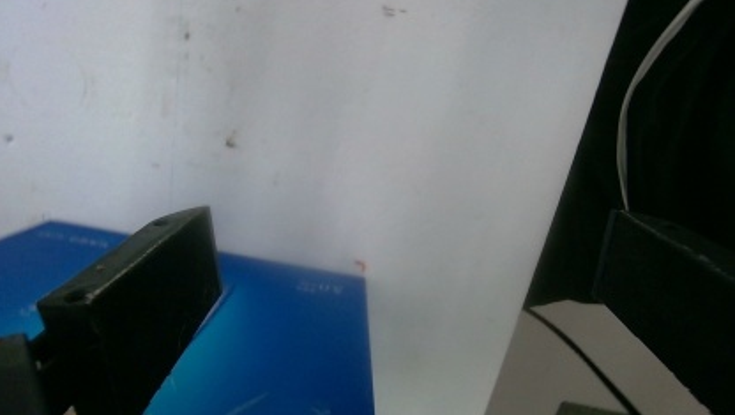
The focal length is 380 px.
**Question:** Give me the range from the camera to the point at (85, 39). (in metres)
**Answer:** ~0.255 meters

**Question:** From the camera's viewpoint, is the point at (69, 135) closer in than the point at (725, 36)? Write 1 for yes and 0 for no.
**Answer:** 1

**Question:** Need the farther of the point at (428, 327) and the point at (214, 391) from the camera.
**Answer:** the point at (428, 327)

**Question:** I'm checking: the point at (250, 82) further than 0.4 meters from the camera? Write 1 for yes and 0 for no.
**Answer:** 0

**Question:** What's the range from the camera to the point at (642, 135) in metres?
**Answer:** ~0.389 meters

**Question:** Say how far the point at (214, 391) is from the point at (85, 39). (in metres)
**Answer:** ~0.244 meters

